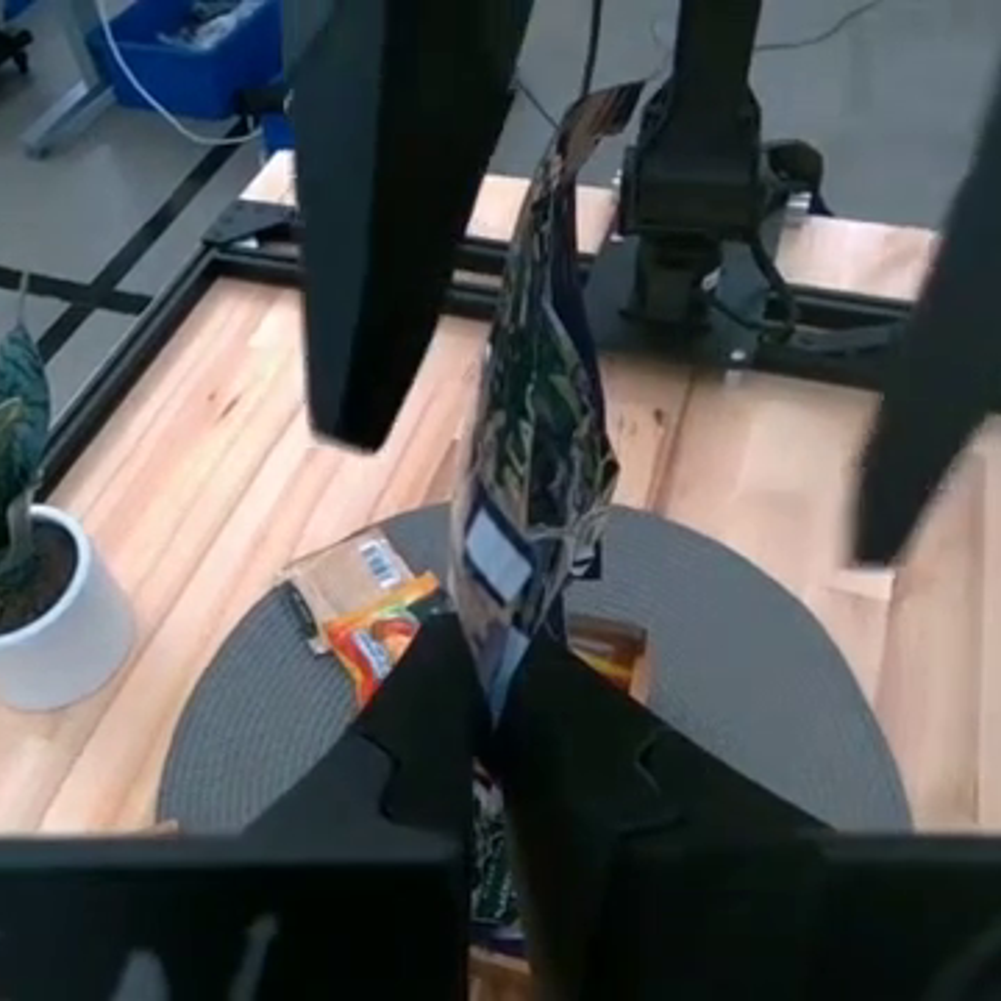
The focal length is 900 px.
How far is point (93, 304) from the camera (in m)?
2.142
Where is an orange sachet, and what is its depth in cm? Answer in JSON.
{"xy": [382, 613], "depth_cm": 52.0}
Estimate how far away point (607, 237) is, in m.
0.678
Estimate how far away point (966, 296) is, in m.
0.068
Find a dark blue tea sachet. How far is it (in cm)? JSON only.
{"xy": [538, 362], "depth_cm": 10.0}
